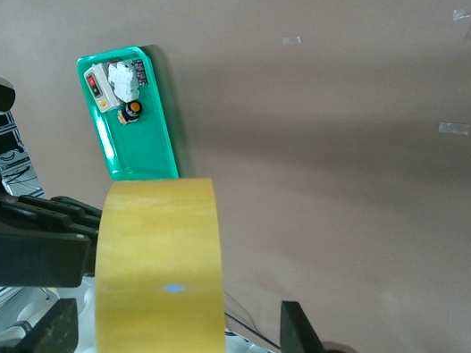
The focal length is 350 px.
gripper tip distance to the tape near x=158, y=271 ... 1.2 inches.
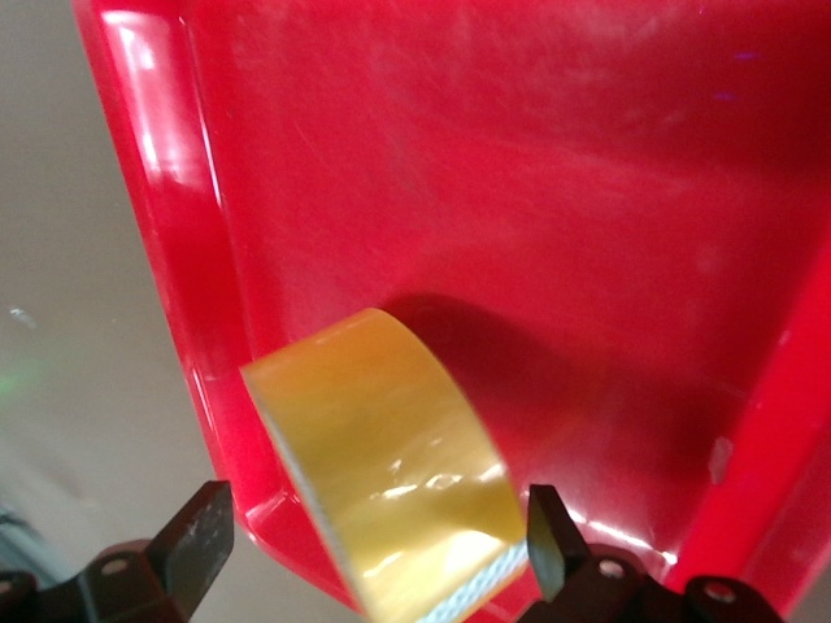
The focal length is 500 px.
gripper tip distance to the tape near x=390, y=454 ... 1.1 inches.
